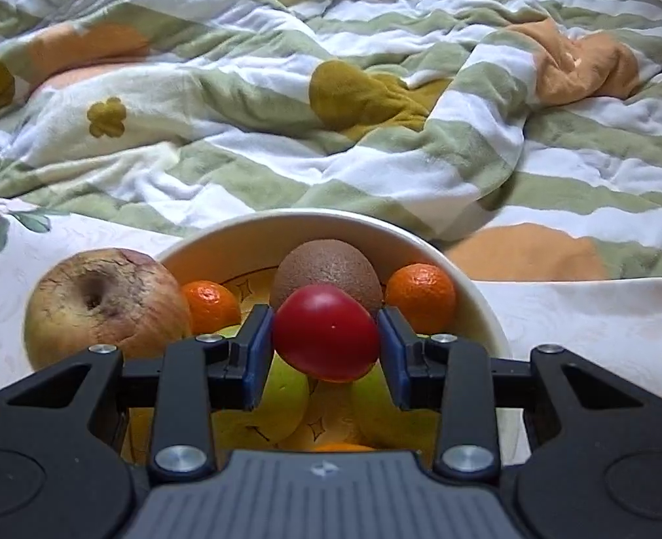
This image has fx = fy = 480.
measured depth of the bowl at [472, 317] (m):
0.210
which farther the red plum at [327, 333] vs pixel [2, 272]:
pixel [2, 272]
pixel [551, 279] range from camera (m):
0.404
